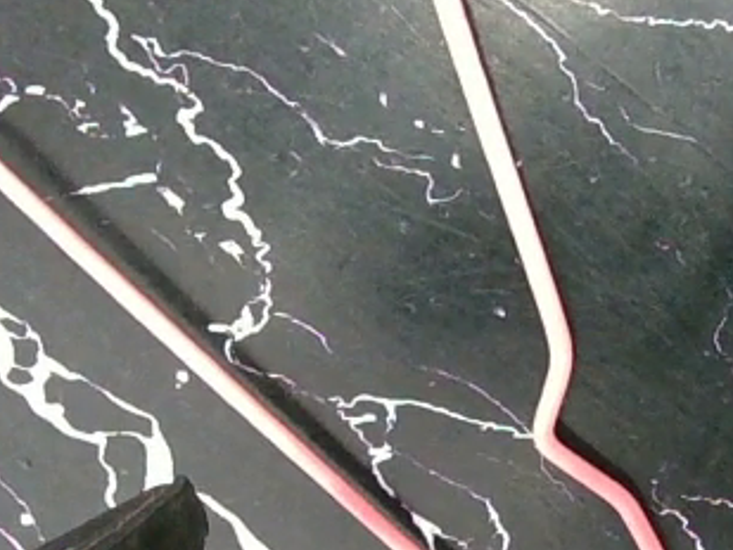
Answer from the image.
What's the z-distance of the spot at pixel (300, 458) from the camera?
20.0 centimeters

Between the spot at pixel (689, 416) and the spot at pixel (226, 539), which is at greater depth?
the spot at pixel (226, 539)

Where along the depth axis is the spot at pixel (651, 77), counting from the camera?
15.8 centimeters

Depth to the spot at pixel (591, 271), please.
17.0 centimeters

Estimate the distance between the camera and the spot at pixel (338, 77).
17.4 centimeters

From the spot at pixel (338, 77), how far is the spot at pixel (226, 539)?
10.7 centimeters

